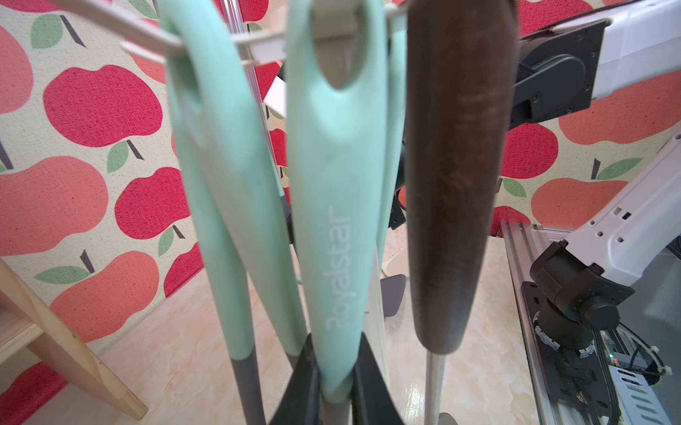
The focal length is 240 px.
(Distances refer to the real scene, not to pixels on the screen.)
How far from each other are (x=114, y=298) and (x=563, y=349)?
796mm

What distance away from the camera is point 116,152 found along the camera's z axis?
0.478 metres

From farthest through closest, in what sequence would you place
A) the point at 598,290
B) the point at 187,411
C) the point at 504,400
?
the point at 187,411 → the point at 504,400 → the point at 598,290

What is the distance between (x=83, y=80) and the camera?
16.97 inches

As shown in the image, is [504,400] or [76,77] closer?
[504,400]

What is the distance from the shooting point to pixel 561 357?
344mm

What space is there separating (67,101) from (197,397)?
521 mm

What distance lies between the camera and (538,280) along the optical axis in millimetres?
342

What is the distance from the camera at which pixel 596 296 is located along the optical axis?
0.283 metres

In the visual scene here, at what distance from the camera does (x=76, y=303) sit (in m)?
0.437

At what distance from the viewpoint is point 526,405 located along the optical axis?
315 mm

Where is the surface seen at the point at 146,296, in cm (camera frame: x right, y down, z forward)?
(-42.7, 18.7, 53.6)

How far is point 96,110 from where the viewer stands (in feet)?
1.472

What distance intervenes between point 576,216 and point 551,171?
12.8cm

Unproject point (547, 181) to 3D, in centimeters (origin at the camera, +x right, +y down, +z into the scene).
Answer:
(49.2, -5.9, 55.2)

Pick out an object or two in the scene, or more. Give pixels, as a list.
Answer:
- mint-handled utensil (335, 220)

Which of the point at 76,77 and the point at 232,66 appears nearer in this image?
the point at 232,66

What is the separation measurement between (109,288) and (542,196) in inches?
38.34
